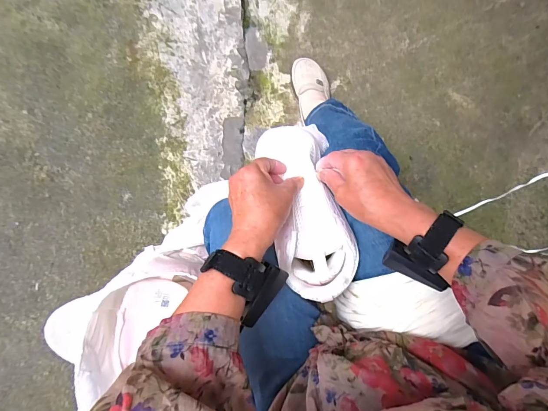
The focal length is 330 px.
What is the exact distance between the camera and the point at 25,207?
1014 millimetres

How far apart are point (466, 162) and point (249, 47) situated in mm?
639

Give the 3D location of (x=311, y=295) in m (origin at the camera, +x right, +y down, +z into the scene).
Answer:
(0.049, 0.112, 0.412)

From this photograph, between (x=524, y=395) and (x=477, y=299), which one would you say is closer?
(x=524, y=395)

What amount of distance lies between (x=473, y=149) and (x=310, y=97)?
0.433 meters

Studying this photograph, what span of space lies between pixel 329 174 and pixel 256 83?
1.926 feet

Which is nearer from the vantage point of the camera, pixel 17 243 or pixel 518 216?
pixel 518 216

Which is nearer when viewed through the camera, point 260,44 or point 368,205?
point 368,205

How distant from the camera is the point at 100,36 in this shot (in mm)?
972

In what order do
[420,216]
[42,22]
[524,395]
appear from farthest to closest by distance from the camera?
[42,22], [420,216], [524,395]

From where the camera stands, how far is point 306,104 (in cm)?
78.7

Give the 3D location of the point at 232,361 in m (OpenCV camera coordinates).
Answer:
(-0.034, 0.135, 0.292)

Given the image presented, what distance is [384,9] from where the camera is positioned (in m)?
0.844

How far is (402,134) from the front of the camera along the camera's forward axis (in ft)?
2.701

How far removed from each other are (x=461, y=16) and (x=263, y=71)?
532 millimetres

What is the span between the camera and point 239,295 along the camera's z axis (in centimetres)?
31.0

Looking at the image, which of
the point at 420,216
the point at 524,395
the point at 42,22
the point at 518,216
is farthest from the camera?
the point at 42,22

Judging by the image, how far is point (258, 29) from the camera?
2.911ft

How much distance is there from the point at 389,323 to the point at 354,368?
0.088 meters

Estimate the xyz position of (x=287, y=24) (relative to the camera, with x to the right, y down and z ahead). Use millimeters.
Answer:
(39, -477, 877)

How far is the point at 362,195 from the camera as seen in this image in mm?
328

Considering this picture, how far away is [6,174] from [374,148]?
108.3 centimetres

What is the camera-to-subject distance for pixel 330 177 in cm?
38.3
